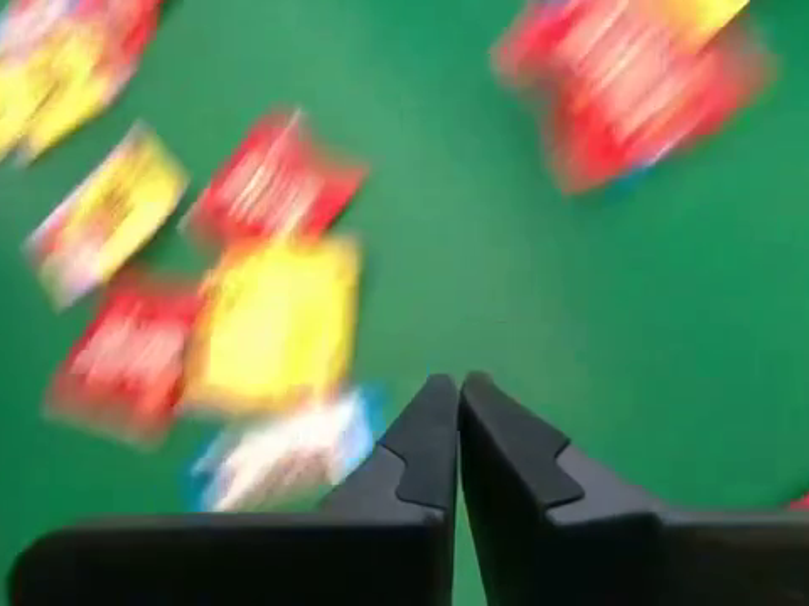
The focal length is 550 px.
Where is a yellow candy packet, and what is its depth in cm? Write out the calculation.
Position in the image: (120, 204)
Edge pixels: (45, 281), (170, 154)
Apparent size = √((170 - 45)² + (281 - 154)²) = 178 px
Real size ≈ 11.1 cm
Depth = focal length · real size / apparent size = 550 · 11.1 / 178 = 34.3 cm
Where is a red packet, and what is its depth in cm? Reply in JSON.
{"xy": [282, 191], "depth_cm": 28.2}
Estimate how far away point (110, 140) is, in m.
0.348
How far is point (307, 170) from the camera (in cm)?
28.2
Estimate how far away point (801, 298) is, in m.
0.203
